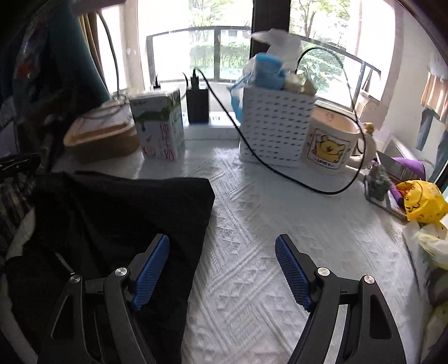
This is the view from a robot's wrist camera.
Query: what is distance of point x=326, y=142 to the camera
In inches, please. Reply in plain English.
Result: The range from the camera to point x=326, y=142 is 8.1 in.
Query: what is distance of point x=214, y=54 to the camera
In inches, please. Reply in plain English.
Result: The range from the camera to point x=214, y=54 is 52.4 in.
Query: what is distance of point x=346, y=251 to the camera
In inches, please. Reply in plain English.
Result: The range from the camera to point x=346, y=251 is 6.0 in.
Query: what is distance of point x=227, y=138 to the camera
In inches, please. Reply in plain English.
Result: The range from the camera to point x=227, y=138 is 11.7 in.
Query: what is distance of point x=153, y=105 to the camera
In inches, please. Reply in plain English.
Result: The range from the camera to point x=153, y=105 is 7.6 in.
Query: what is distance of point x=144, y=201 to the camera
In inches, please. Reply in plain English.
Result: The range from the camera to point x=144, y=201 is 5.6 in.
